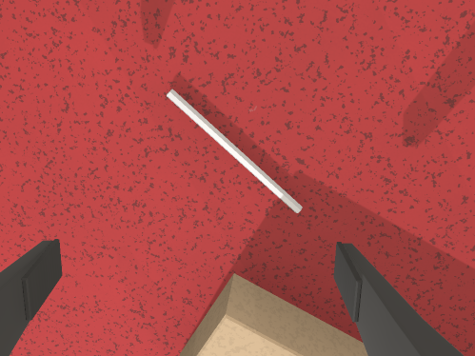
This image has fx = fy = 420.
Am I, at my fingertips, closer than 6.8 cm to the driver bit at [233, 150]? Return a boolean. true
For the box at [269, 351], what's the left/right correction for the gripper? Maybe 2.6 cm to the right.
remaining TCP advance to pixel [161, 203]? That'd be 3.1 cm.
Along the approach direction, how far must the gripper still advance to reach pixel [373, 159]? 1.6 cm or so.
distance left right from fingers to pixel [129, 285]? About 3.5 cm to the left.
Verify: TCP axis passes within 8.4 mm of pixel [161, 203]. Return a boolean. false
